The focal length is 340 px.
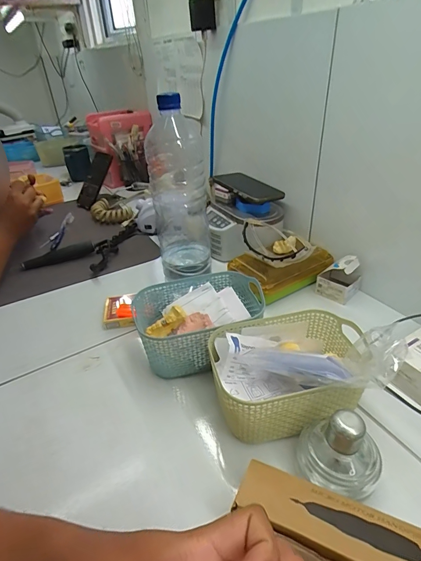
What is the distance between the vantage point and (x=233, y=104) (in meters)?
0.786

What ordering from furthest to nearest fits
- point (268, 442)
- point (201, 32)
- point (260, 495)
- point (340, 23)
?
point (201, 32) → point (340, 23) → point (268, 442) → point (260, 495)

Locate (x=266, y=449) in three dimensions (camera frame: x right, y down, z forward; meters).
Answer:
(0.061, 0.185, 0.369)

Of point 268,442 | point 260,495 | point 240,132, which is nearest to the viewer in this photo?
point 260,495

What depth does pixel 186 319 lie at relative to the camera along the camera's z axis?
0.471 m

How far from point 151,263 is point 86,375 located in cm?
30.4

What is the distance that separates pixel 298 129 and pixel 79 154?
0.835m

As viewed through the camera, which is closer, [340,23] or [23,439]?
[23,439]

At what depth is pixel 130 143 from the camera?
1083mm

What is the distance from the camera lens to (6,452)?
1.237ft

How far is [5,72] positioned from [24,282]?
6.910 ft

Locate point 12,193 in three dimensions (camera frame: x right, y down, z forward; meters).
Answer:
(-0.426, -0.187, 0.727)

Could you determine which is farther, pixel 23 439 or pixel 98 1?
pixel 98 1

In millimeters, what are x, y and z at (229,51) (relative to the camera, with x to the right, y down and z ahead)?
(39, -473, 697)

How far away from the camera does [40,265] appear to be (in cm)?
72.5

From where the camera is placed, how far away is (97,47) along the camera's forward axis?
1.640 meters

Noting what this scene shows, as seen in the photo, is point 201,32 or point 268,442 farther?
point 201,32

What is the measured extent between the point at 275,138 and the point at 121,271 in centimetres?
48.6

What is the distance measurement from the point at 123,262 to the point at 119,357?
27.2 centimetres

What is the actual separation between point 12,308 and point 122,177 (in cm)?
65.7

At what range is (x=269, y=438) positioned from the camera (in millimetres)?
361

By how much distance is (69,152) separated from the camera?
119.8 centimetres

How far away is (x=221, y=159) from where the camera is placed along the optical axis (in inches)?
34.64
